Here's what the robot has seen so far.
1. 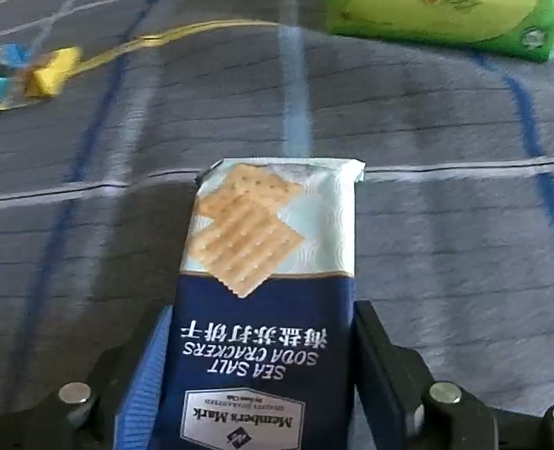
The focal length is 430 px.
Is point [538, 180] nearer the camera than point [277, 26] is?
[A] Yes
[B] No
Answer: [A] Yes
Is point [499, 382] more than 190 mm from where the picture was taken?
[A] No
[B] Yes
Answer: [A] No
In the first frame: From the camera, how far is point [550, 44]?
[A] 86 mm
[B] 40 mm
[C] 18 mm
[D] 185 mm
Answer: [D] 185 mm
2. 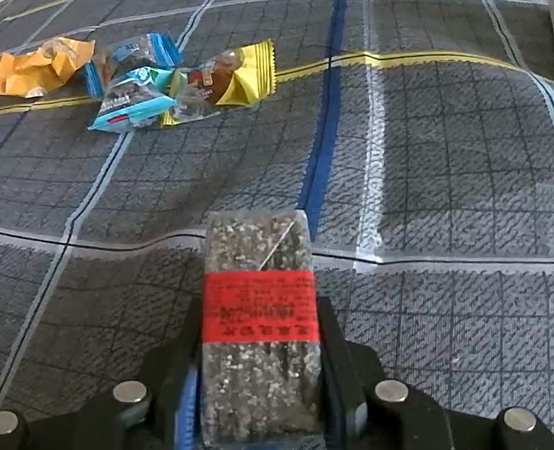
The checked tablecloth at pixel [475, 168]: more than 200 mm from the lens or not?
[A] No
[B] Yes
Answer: [A] No
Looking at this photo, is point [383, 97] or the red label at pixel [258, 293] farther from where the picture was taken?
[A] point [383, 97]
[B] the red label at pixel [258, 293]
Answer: [A] point [383, 97]
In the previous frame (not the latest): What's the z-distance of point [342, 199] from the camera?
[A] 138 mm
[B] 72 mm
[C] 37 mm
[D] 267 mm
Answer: [A] 138 mm
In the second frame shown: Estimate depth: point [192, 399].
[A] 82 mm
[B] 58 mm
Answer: [A] 82 mm
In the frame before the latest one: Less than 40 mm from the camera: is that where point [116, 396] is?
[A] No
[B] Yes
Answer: [A] No
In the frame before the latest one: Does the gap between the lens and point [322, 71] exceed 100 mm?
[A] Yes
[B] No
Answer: [A] Yes
